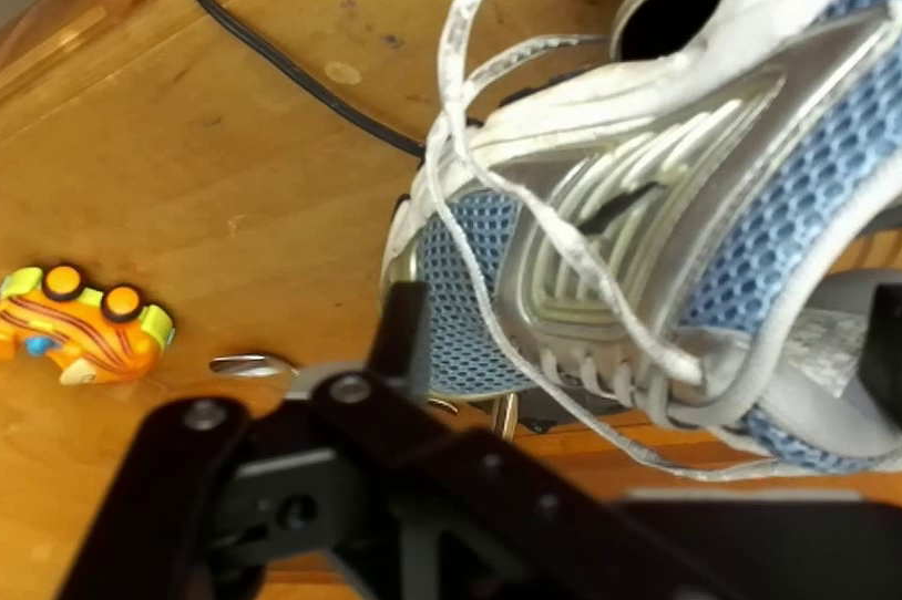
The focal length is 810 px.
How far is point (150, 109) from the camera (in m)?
0.434
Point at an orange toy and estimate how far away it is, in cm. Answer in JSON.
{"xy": [77, 329], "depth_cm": 59.5}
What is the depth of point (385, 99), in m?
0.394
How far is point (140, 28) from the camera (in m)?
0.393
